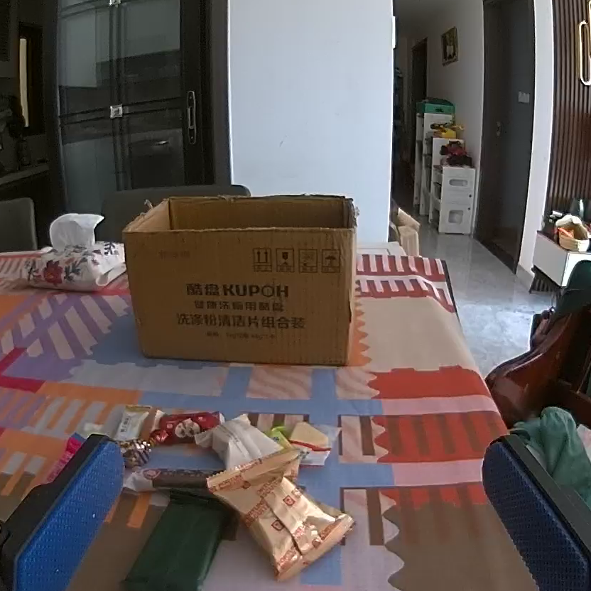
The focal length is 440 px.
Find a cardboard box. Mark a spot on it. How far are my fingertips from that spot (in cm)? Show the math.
Where the fingertips would meet: pixel (307, 427), depth ≈ 12.9 cm
Cardboard box: pixel (227, 277), depth ≈ 42.0 cm
Forward = object depth - fingertip depth = 42.0 - 12.9 = 29.1 cm
Right of the fingertips ≈ -7.5 cm
Down from the fingertips ≈ -6.5 cm
Straight-line distance = √(forward² + right² + down²) = √(29.1² + (-7.5)² + (-6.5)²) = 30.7 cm
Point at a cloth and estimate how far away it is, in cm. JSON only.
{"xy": [551, 437], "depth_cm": 47.5}
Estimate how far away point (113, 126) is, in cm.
160.4
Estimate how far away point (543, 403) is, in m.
0.59
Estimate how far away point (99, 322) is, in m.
0.56
